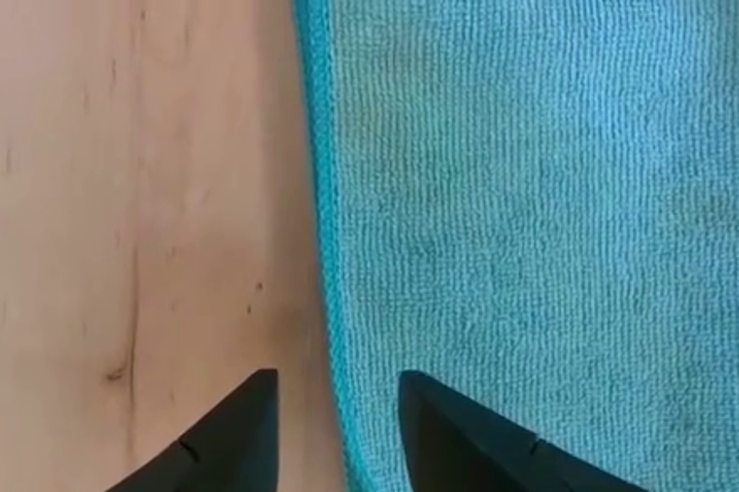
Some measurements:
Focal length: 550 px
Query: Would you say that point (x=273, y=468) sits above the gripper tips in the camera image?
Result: no
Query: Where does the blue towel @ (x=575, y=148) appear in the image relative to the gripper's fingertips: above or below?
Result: above
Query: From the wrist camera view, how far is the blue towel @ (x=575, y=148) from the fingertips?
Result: 95 millimetres
